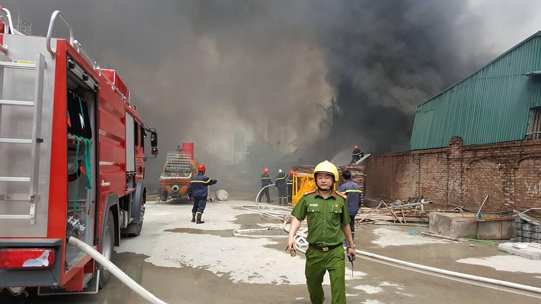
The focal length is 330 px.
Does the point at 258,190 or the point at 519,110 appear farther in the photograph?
the point at 258,190

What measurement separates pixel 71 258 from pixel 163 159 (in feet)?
140

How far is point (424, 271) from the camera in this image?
544 centimetres

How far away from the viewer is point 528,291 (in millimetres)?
4562

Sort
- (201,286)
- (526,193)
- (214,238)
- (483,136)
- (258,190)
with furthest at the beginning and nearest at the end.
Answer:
(258,190) → (483,136) → (526,193) → (214,238) → (201,286)

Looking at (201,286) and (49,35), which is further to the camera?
(201,286)

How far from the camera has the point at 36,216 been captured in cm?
272

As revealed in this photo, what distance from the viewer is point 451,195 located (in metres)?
12.0

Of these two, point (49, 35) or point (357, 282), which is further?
point (357, 282)

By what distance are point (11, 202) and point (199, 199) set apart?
22.6 ft

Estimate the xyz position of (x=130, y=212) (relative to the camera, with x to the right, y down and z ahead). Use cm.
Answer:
(-282, 122, 669)

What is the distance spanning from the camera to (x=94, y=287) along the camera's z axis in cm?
387

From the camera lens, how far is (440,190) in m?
12.6

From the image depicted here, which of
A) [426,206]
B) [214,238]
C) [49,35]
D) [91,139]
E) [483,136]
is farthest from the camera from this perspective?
[426,206]

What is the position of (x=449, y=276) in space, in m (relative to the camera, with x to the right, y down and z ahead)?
(2.81, 1.94, 5.19)

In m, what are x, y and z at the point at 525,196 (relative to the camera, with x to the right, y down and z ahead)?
(7.00, 1.21, 9.12)

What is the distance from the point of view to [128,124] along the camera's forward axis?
5.93 m

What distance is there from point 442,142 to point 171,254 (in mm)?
11340

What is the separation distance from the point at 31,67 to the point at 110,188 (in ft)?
6.46

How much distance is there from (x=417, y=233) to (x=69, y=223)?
8.44 m

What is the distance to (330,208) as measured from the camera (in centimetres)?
334

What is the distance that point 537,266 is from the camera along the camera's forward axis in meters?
5.98

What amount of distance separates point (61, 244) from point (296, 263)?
3.90m
